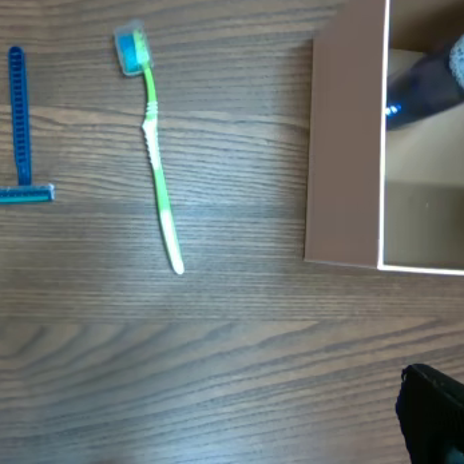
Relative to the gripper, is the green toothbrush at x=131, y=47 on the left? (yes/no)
Yes.
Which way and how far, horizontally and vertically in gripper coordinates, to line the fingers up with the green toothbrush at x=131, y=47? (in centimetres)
Move the gripper 4.2cm to the left and 4.9cm up.
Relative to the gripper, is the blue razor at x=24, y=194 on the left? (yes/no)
Yes.
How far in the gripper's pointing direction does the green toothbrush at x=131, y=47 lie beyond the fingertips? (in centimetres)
About 27.5cm.
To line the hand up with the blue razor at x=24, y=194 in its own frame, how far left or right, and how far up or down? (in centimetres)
To center the blue razor at x=24, y=194 on the tool axis, the gripper moves 11.5cm to the left and 4.3cm down.
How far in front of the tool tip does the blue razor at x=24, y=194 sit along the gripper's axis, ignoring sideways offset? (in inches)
Something like 8.4in.
